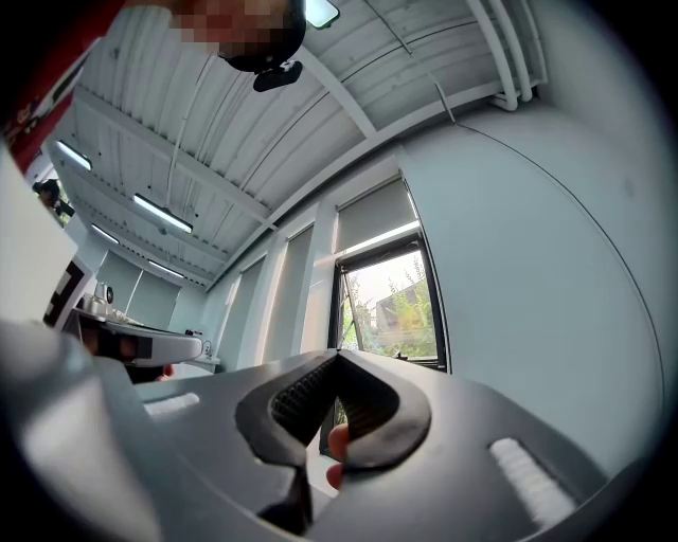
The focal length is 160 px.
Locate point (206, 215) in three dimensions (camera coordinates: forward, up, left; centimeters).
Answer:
(225.2, 97.4, 227.1)

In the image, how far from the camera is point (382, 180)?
1.341 meters

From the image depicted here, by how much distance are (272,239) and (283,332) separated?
52.80 inches

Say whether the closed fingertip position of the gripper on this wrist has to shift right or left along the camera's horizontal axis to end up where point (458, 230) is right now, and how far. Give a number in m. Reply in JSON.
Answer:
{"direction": "right", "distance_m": 0.514}

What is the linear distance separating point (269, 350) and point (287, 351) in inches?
11.61

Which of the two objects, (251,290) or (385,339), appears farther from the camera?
(251,290)

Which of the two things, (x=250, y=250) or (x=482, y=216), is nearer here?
(x=482, y=216)

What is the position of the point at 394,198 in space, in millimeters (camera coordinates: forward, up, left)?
(1208, 597, -464)

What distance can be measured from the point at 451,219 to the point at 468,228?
0.090 m

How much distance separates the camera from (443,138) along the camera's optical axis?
33.71 inches

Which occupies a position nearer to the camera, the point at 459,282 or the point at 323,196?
the point at 459,282

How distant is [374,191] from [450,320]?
4.340ft

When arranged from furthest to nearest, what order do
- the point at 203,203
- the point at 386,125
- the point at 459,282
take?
the point at 203,203
the point at 386,125
the point at 459,282

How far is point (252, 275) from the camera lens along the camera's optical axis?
2678mm

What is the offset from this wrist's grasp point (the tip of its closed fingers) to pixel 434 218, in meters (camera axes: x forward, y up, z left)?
(0.566, 0.303, -0.465)

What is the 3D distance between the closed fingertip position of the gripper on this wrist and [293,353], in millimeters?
913

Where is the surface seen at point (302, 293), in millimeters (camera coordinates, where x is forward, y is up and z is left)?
(1077, -151, 239)

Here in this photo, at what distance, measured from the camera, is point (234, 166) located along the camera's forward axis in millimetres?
1567

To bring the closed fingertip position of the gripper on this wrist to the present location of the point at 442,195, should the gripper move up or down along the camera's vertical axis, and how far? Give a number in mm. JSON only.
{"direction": "up", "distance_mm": 444}

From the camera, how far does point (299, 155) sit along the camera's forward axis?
1.490 m

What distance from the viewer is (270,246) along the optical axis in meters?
2.134

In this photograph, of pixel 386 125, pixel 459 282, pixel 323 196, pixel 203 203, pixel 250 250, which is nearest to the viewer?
pixel 459 282

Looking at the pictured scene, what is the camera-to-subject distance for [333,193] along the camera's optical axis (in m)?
1.523

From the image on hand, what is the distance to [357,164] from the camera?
1411 mm

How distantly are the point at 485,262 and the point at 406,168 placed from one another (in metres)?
0.847

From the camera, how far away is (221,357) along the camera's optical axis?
2.252 m

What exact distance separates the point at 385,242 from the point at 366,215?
0.372 m
